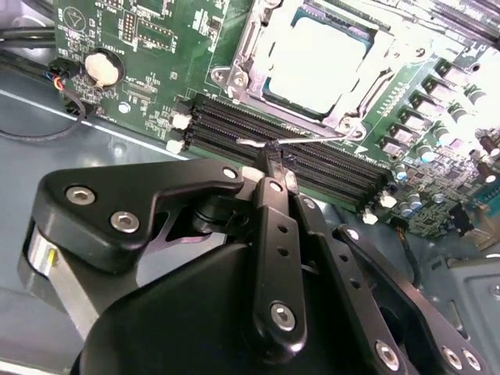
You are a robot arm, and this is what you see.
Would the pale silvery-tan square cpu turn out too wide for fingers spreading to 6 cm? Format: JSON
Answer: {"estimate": false}
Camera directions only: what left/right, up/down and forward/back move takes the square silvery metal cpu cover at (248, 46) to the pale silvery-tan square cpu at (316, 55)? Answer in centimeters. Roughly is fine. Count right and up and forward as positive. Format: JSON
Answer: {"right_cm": 4, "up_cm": -1, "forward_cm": 0}
